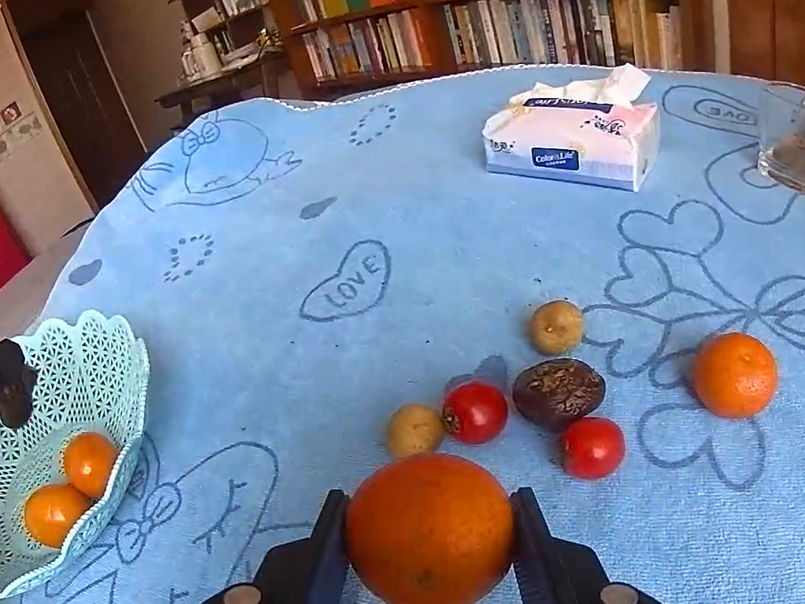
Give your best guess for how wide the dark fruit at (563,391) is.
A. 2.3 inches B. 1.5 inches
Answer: B
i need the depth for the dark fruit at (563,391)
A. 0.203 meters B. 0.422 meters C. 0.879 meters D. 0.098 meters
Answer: A
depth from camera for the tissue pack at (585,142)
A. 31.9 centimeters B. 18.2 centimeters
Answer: A
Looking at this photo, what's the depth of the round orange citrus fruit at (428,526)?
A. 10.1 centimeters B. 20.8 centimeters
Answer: A
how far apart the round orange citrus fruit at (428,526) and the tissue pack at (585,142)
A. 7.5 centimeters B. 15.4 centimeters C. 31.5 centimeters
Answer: C
